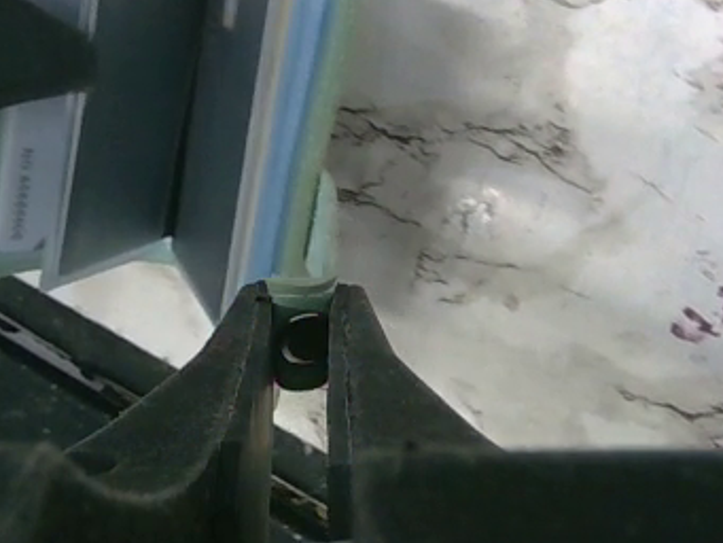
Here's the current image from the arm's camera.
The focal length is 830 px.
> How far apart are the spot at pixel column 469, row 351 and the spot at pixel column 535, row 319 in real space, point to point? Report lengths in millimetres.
21
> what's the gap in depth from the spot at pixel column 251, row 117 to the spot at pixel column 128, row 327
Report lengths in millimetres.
95
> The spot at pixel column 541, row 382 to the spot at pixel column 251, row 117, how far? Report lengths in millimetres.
105
